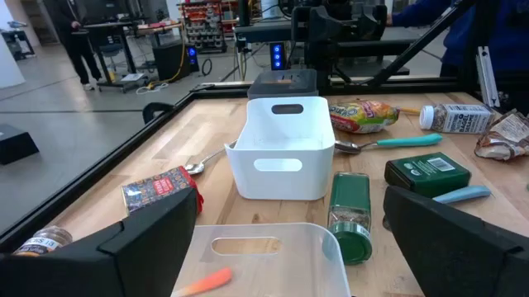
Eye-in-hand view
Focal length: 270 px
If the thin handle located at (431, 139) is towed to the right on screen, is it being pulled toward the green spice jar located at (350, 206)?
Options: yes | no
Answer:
no
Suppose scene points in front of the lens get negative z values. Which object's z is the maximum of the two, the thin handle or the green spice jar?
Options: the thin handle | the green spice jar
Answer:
the green spice jar
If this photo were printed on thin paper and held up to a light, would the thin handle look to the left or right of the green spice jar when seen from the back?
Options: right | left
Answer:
left
